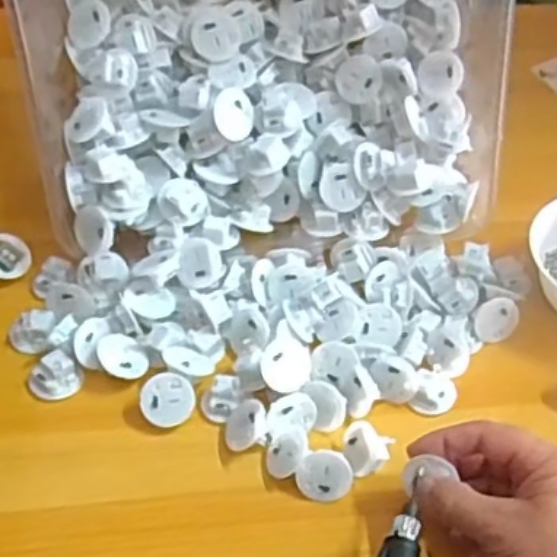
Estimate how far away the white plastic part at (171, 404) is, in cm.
54.0
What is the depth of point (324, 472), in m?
0.516
